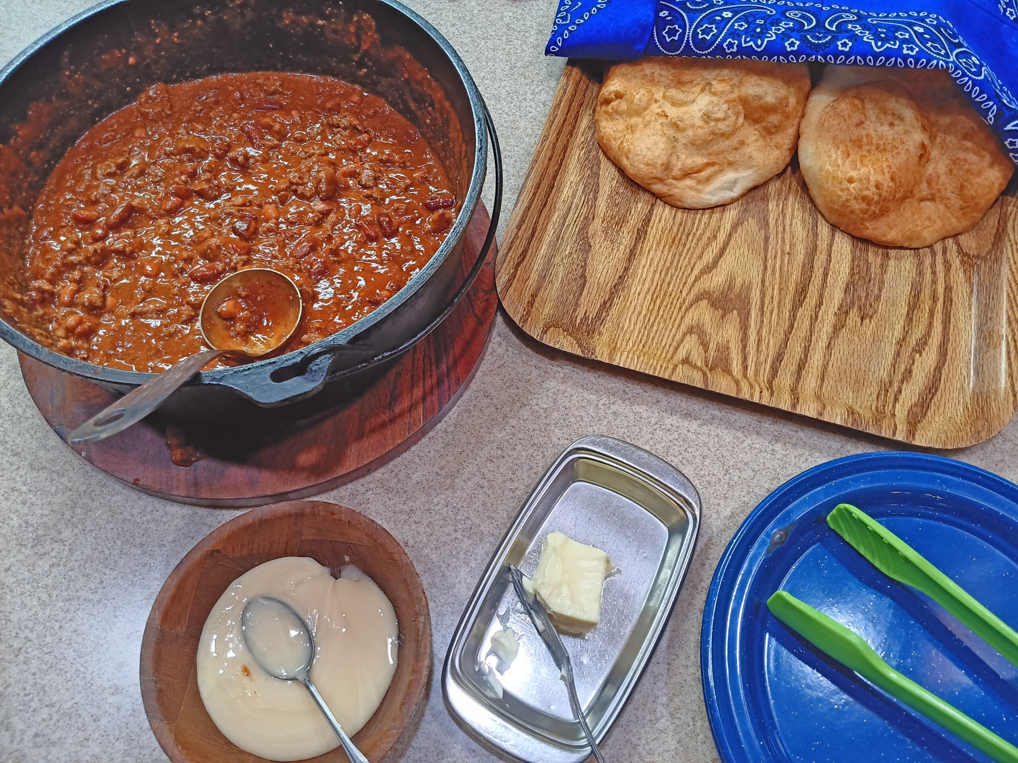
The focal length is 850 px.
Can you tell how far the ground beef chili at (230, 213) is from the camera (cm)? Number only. 56.7
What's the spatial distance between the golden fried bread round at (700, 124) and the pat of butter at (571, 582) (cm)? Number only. 32.4
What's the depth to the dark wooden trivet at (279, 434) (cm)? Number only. 54.0
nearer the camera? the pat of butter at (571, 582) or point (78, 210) pat of butter at (571, 582)
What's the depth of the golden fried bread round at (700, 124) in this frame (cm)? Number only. 58.7
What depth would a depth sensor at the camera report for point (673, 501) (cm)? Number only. 51.8
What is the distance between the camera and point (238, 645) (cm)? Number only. 46.6
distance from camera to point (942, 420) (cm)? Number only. 55.2
